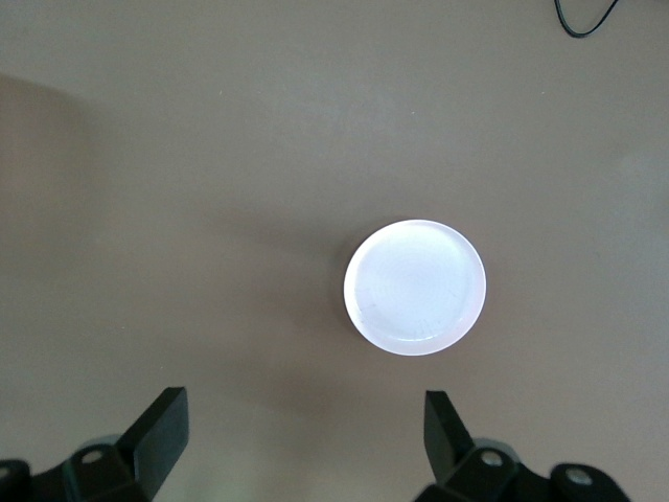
| pixel [260, 174] depth estimate (millimeters) | 523 |
| camera depth of pixel [298, 186] (millimeters) | 525 |
| pixel [444, 348] distance from lens (millimeters) | 566 |
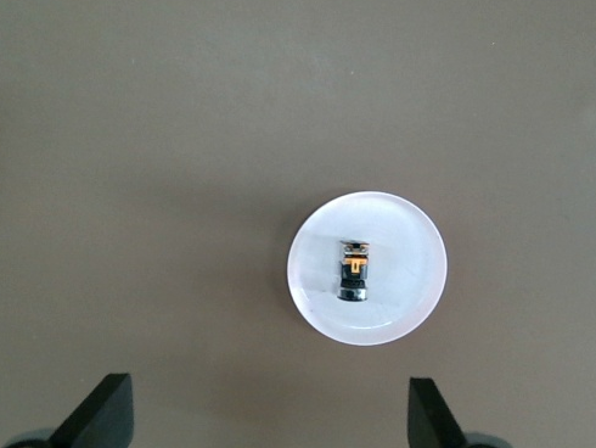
| pixel [494, 110] depth estimate (millimeters) | 529 |
| camera depth of pixel [590, 421] (millimeters) | 609 |
| pixel [517, 262] distance from lens (millimeters) | 565 |
